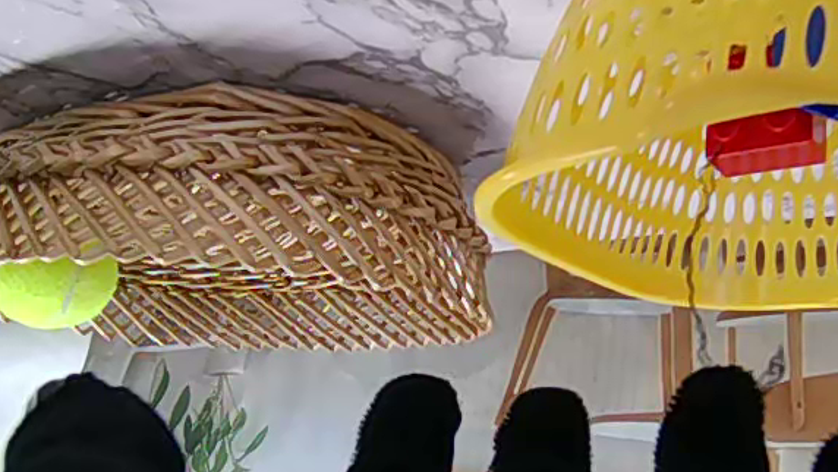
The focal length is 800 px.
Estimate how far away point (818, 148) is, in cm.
23.7
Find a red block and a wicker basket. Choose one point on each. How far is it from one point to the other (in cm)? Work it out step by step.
Red block: at (766, 142), depth ≈ 23.7 cm
Wicker basket: at (271, 208), depth ≈ 27.2 cm
Offset in the image plane ≈ 15.6 cm
Depth offset = 27.2 - 23.7 = 3.5 cm
Total distance = sqrt(offset in the image plane^2 + depth offset^2) = sqrt(15.6^2 + 3.5^2) = 16.0 cm
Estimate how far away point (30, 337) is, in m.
1.225
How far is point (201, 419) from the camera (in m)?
0.981
